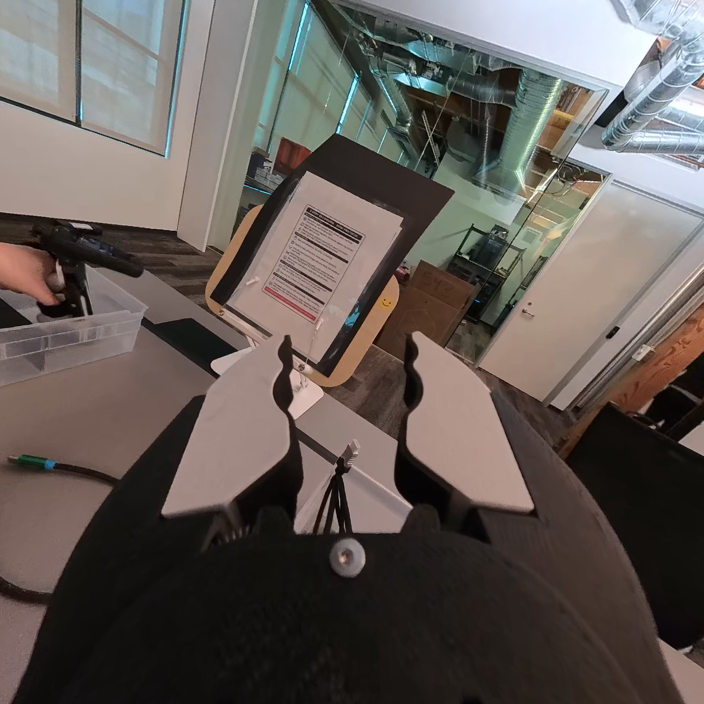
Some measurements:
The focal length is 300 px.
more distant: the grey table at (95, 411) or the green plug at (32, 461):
grey table
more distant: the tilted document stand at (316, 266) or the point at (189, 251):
point at (189, 251)
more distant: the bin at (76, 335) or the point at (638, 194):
point at (638, 194)
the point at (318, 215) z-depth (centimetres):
53
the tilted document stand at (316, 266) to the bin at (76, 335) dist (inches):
15
